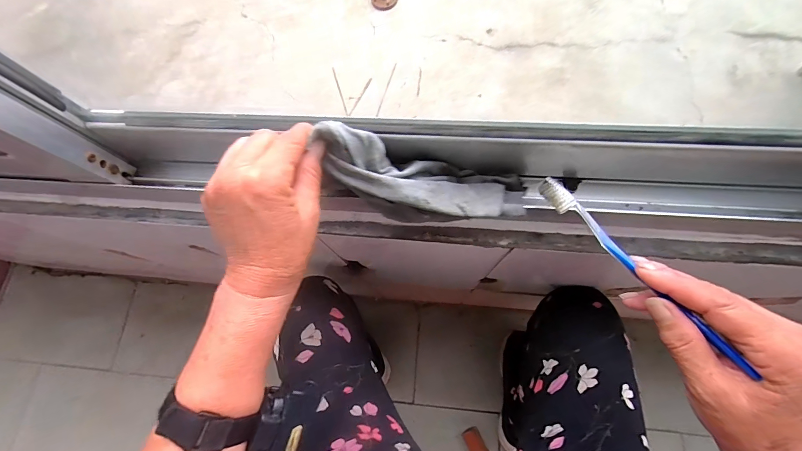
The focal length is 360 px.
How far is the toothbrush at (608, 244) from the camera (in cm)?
25.5
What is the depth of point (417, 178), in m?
0.29
